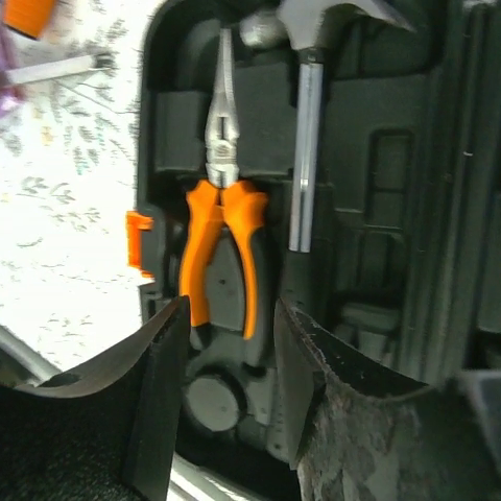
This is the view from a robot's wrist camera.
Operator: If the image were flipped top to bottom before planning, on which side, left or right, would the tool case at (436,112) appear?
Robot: right
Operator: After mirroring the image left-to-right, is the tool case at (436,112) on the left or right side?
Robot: left
